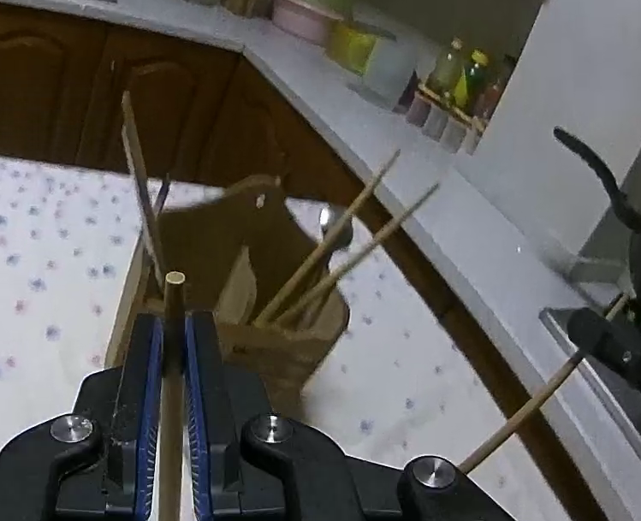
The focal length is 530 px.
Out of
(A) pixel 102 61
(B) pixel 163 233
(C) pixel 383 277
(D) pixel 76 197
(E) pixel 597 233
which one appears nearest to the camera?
(B) pixel 163 233

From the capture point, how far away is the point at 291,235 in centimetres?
38.0

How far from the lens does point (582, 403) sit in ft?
1.916

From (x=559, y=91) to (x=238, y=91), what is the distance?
80.3 cm

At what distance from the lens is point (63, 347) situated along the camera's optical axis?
0.381 meters

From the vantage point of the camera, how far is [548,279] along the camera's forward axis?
84.4cm

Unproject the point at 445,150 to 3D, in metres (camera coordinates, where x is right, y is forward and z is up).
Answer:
(0.301, 1.201, 0.245)

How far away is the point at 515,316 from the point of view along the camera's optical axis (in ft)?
2.213

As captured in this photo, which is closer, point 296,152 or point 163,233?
point 163,233

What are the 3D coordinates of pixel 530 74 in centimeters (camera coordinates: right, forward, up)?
(44.3, 96.3, 34.7)

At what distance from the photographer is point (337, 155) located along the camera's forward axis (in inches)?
37.62

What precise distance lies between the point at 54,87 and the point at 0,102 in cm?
14.5

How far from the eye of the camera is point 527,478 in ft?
1.663

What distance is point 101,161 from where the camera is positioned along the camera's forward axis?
52.01 inches

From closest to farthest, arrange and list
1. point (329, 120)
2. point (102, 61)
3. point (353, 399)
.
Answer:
1. point (353, 399)
2. point (329, 120)
3. point (102, 61)

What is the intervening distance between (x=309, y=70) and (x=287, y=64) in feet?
0.194

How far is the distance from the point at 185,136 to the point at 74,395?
3.754ft

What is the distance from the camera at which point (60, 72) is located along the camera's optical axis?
43.70 inches

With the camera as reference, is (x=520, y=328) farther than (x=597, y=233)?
No

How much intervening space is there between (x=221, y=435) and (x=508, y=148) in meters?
1.050

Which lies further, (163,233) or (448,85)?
(448,85)

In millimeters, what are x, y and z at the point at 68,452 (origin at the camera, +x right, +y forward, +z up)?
(-34, 66, -29)

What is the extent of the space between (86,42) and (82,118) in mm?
210
